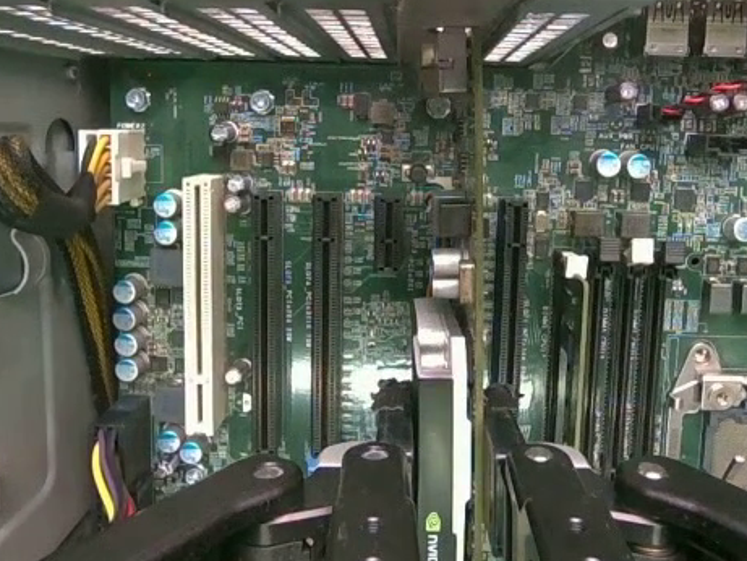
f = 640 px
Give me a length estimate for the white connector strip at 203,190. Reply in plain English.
End to end, the white connector strip at 203,190 spans about 86 millimeters.

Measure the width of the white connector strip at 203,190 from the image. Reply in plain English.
The white connector strip at 203,190 has a width of 13 millimeters.

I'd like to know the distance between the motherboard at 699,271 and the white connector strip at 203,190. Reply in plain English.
The distance from the motherboard at 699,271 to the white connector strip at 203,190 is 167 millimeters.

